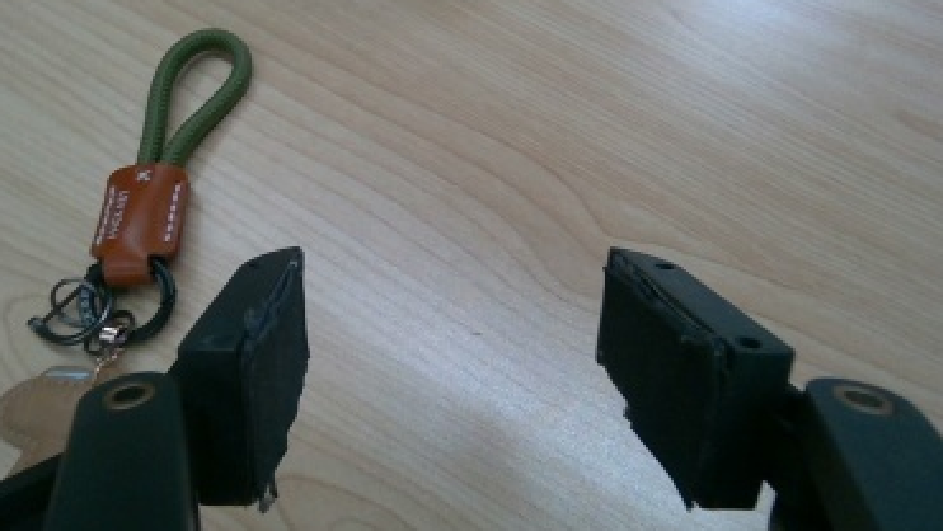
Q: The brown leather tag at (138, 229) — how wide is it in reality, in m? Tell me briefly.
A: Looks like 0.023 m.
Q: how long the brown leather tag at (138, 229) in real life
(in m) Tell me briefly.
A: Approximately 0.039 m.
Q: distance from camera to the brown leather tag at (138, 229), in m? Tell me briefly.
A: Estimated at 0.164 m.
